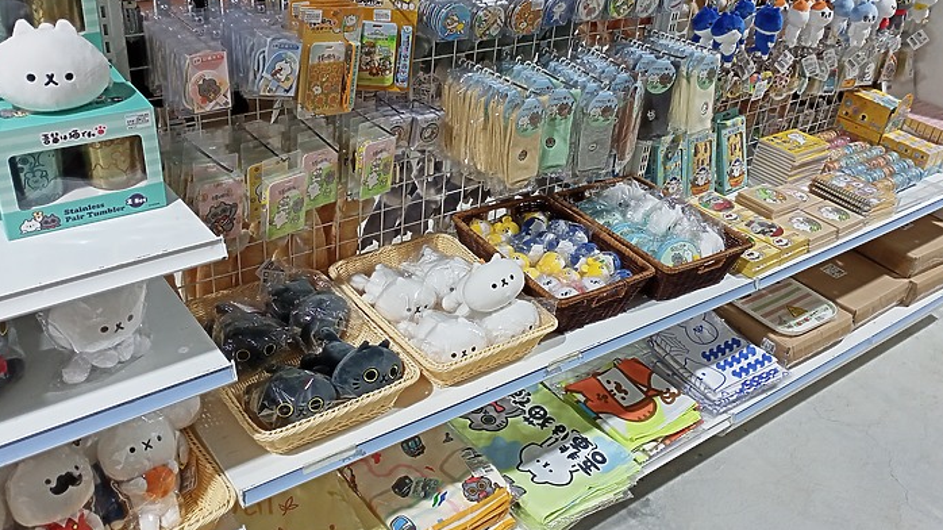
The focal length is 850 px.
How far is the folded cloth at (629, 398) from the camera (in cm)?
200.2
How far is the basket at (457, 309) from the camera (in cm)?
164.1
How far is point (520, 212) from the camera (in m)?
1.732
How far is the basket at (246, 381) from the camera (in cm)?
147.3
